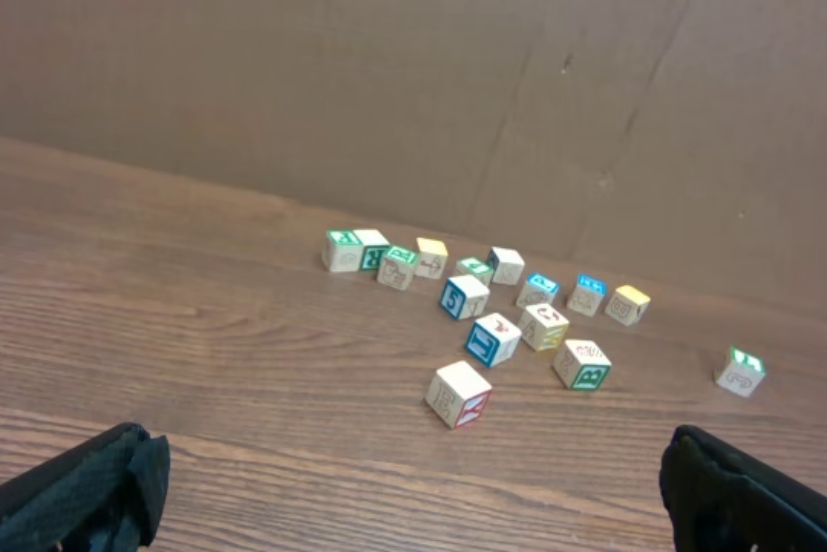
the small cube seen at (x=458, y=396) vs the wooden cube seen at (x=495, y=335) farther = the wooden cube
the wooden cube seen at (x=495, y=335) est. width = 4.0 centimetres
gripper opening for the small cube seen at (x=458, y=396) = 4.2 centimetres
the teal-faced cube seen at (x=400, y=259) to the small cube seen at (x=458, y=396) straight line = 17.8 centimetres
